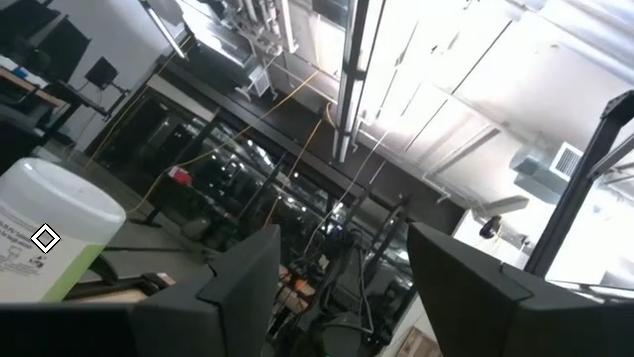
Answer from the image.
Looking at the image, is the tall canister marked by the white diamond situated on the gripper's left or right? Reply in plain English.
Horizontally, the tall canister marked by the white diamond is offset from the gripper to the left.
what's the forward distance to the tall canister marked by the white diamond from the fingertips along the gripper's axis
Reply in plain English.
In the gripper's forward direction, the gap from the tips to the tall canister marked by the white diamond measures 14.7 cm.
